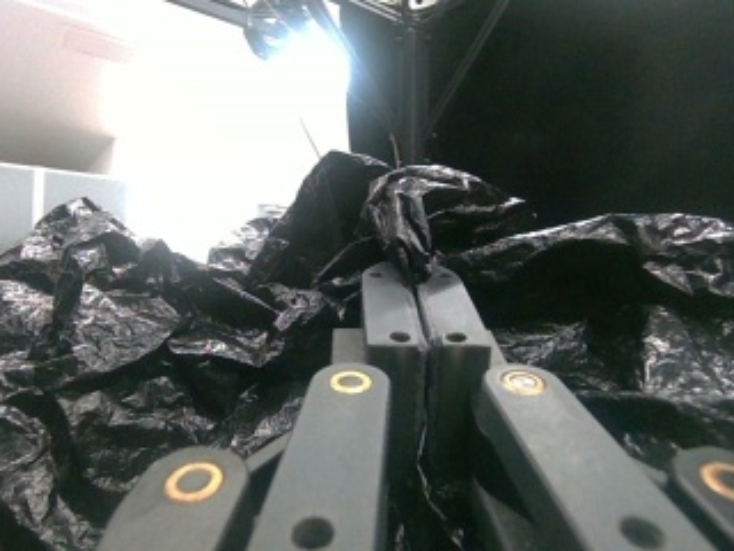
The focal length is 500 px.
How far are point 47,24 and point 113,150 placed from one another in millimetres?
757

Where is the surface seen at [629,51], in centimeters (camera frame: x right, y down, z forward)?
(59.4, -50.7, 113.7)

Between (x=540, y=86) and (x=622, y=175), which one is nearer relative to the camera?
(x=622, y=175)

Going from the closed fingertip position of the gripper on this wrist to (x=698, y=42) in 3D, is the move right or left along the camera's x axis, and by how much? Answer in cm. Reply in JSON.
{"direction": "right", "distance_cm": 67.5}

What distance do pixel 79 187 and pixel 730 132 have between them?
212.0 cm

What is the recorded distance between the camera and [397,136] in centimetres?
164.9

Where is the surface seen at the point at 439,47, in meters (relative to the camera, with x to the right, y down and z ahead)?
(0.225, -0.715, 1.562)

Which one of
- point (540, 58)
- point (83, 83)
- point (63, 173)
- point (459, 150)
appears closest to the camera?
point (540, 58)

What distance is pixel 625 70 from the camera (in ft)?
3.745

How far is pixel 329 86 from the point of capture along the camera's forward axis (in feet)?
5.740

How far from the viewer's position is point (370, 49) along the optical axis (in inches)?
64.28

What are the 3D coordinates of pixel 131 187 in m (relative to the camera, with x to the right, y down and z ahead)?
(-1.020, -0.383, 2.124)

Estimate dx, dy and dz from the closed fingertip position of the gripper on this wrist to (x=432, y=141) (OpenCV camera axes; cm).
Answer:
(20.0, -43.6, 148.1)

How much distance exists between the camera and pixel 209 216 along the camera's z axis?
2.946m

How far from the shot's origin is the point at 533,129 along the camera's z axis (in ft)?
4.353

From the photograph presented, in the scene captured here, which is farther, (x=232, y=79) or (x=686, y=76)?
(x=232, y=79)

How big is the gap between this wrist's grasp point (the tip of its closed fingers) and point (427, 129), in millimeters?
1549

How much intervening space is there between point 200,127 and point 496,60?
79.56 inches

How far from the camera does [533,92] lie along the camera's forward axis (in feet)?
4.330

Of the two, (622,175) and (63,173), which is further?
(63,173)

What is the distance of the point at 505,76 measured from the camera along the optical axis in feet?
4.520

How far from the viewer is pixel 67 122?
2661 mm

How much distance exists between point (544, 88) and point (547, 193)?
0.271 m

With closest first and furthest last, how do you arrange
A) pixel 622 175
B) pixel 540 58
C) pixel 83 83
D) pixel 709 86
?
1. pixel 709 86
2. pixel 622 175
3. pixel 540 58
4. pixel 83 83

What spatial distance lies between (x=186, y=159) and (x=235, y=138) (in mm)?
314

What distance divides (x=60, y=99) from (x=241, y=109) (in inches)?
36.64
